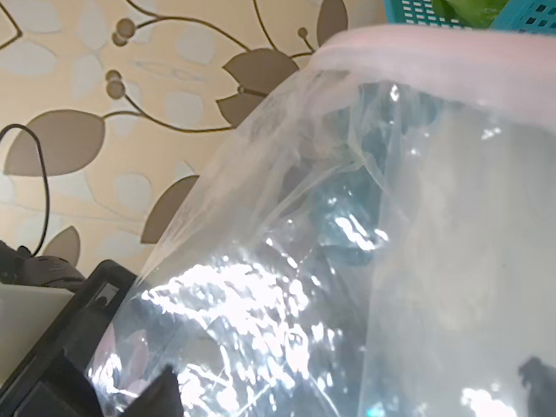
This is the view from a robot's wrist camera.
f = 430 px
estimated depth of the surface at (334, 13): 72.9 cm
point-to-point distance the surface at (25, 152)–the surface at (291, 46): 44.9 cm
line length the surface at (334, 13) to the surface at (547, 414): 74.2 cm
